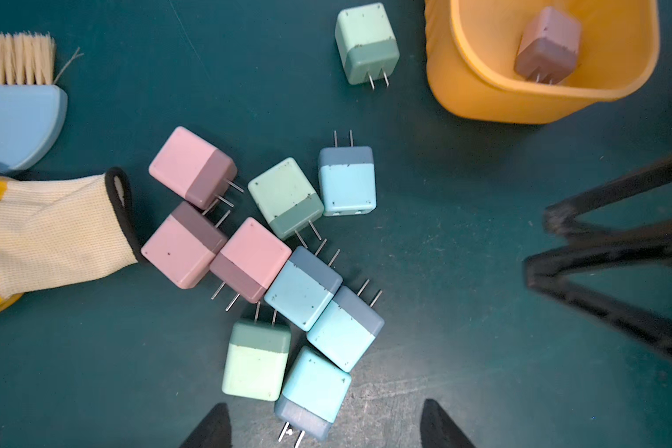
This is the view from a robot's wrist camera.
> If rows were numbered upward starting from the bottom edge, which of the teal plug @ <313, 390> or the lone green plug @ <365, 42> would be in a higher-numbered row?
The lone green plug
> Between saying the orange bin @ <456, 90> is on the photo's right and saying it is on the photo's left, which is the mistake, the second or the first?
The second
